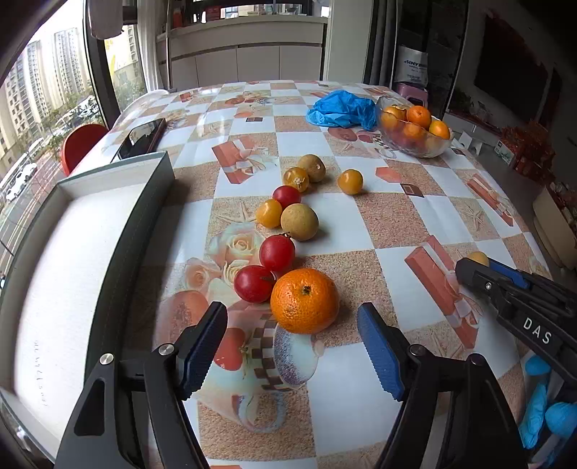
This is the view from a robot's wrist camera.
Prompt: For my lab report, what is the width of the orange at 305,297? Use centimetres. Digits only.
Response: 3.6

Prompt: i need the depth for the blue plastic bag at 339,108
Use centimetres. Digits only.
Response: 28.2

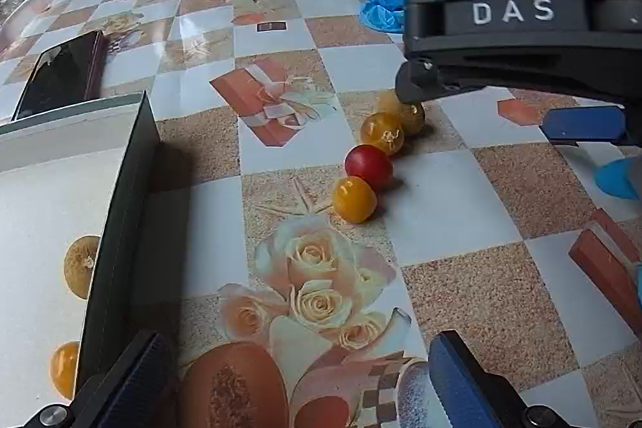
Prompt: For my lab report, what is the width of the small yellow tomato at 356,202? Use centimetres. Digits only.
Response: 2.0

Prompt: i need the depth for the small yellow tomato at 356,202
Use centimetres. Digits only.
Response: 17.2

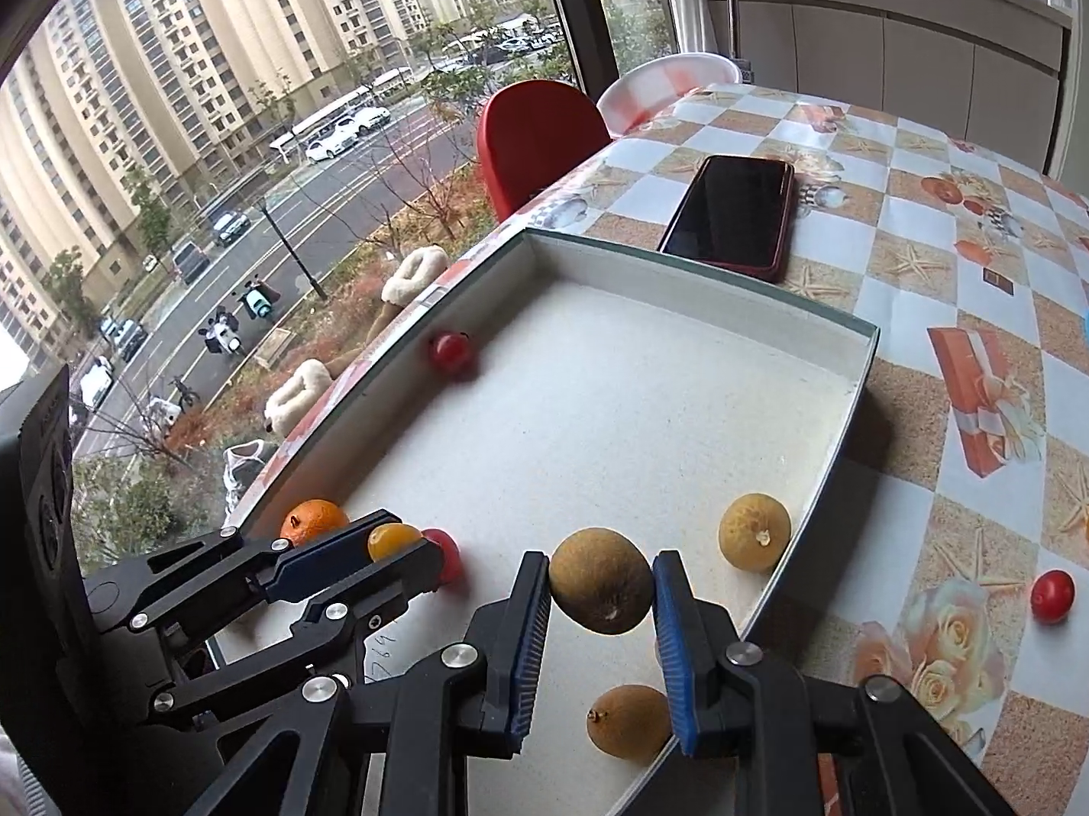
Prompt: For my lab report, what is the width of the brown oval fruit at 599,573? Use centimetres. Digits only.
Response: 2.7

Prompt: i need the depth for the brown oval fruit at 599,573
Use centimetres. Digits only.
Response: 10.7

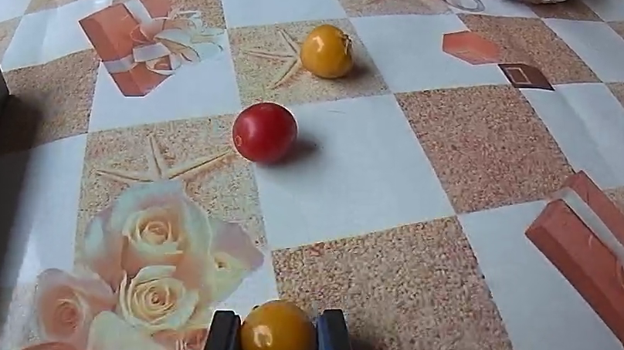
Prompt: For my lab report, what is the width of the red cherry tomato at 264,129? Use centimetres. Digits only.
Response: 2.2

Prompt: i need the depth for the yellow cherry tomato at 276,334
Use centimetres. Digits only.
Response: 11.2

